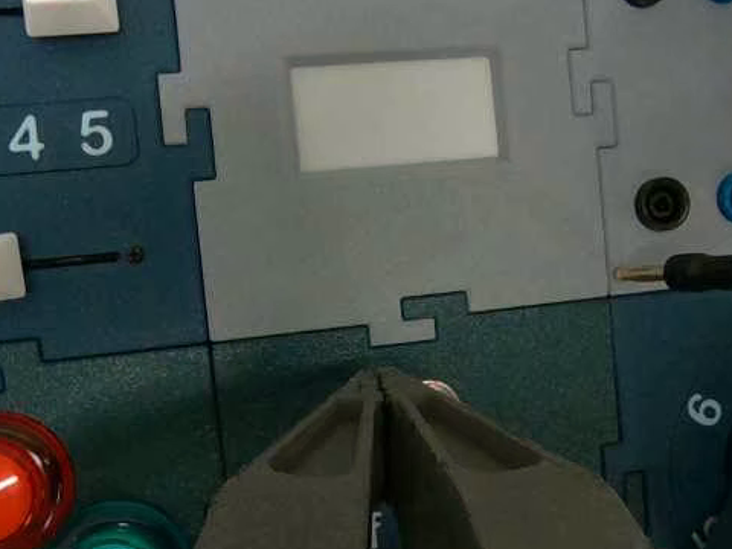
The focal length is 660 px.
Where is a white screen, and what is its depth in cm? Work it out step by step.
Position in the image: (394, 113)
Endpoints: (295, 120), (494, 104)
Span in pixels = √((494 - 295)² + (120 - 104)²) = 200 px
Real span ≈ 4.8 cm
Depth = focal length · real span / span in pixels = 660 · 4.8 / 200 = 15.8 cm
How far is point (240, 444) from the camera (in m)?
0.15
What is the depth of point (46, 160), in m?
0.14
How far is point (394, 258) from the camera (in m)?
0.16
